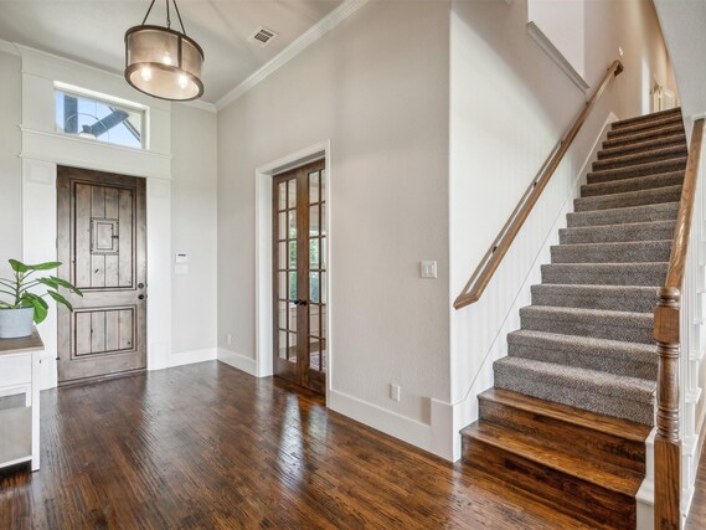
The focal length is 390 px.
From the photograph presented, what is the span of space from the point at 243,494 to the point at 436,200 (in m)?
2.10

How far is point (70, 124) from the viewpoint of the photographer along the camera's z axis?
410cm

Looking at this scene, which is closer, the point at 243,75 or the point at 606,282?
the point at 606,282

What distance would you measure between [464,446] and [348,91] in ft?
9.21

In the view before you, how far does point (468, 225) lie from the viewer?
8.77 ft

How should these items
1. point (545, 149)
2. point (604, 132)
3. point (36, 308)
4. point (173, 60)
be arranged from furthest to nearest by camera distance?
point (604, 132)
point (545, 149)
point (36, 308)
point (173, 60)

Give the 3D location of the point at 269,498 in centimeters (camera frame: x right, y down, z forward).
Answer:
(-45, 126, 208)

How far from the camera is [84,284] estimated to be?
4.11 m

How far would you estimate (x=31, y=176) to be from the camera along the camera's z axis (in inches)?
148

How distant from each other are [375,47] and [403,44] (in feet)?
1.00

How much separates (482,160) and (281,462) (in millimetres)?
2466

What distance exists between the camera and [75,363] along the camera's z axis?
13.3 ft

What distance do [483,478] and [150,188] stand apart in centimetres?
444

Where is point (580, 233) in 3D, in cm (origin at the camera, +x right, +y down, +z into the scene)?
(217, -30, 379)

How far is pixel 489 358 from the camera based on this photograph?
9.36 ft

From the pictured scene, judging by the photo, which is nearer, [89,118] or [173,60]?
[173,60]

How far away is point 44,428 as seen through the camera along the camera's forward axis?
2888mm

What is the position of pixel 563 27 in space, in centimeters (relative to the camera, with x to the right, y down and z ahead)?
(212, -239, 399)

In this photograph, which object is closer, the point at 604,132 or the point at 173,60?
the point at 173,60

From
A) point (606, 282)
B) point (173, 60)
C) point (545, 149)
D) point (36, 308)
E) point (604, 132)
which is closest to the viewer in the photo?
point (173, 60)

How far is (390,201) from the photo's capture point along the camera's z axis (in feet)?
9.48

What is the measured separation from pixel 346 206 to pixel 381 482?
6.63 feet

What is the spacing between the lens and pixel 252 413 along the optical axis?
10.6 ft
